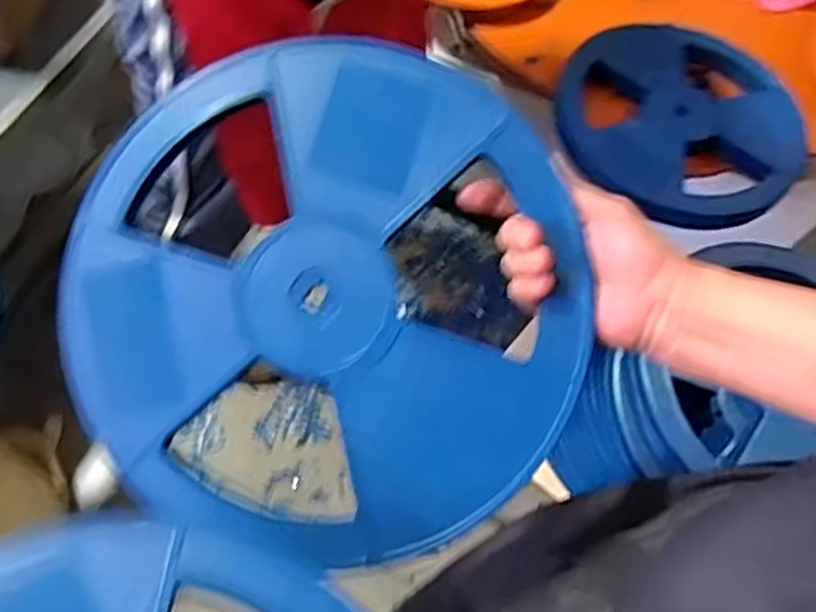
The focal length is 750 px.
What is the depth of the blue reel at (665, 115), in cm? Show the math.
Edges: (554, 123), (804, 123)
Actual size ≈ 33.7 cm
Size in pixels = 804 - 554 = 250 px
Distance from the camera = focal length × actual size / size in pixels = 750 × 33.7 / 250 = 101.1 cm
